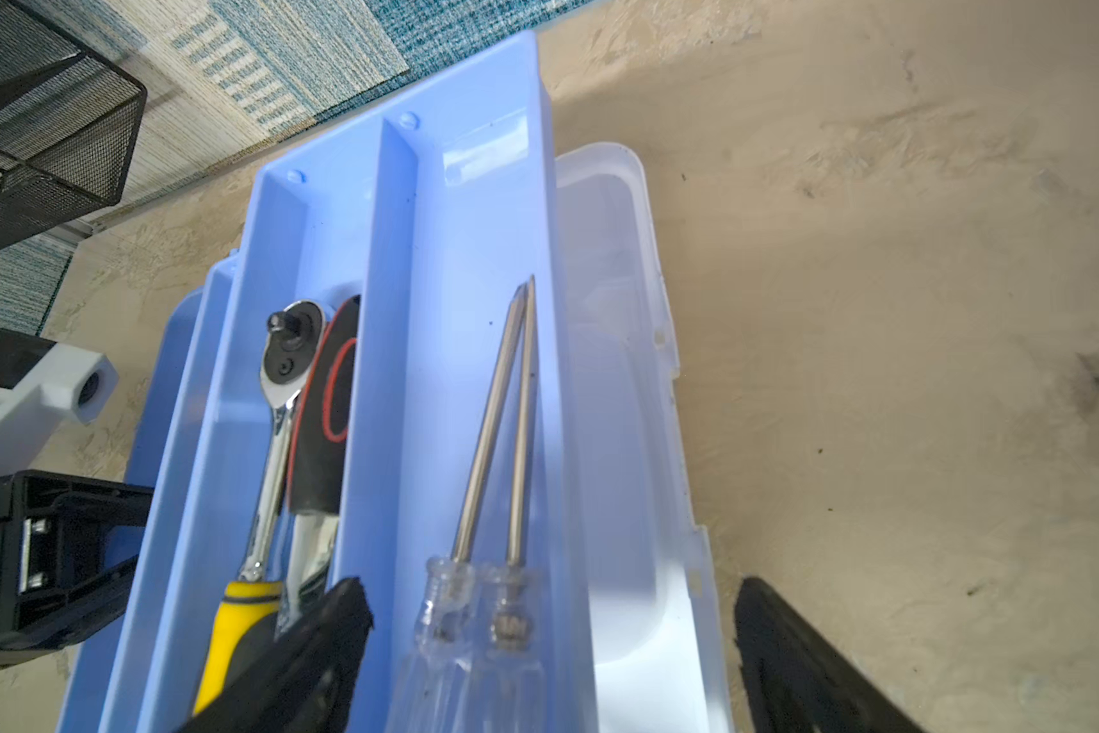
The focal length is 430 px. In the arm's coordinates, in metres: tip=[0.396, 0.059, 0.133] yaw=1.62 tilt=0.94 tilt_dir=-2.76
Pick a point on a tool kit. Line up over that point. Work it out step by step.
Tool kit: at (444, 266)
Where the gripper would land: (550, 609)
Offset right in the image: about -0.037 m
Offset up in the image: about 0.094 m
Image right, in the arm's axes = (cos(yaw), sin(yaw)) = (cos(1.62), sin(1.62)) = (-0.049, 0.999)
Image up, in the arm's axes = (-sin(yaw), cos(yaw)) = (-0.999, -0.049)
Move = offset right * image right + offset up * image up = -0.037 * (-0.049, 0.999) + 0.094 * (-0.999, -0.049) = (-0.092, -0.042) m
New position = tip + move = (0.396, 0.059) + (-0.092, -0.042) = (0.304, 0.017) m
Distance to move = sqrt((-0.092)^2 + (-0.042)^2) = 0.101 m
Lined up before the move (within 0.02 m)? 0.101 >= 0.02, so no
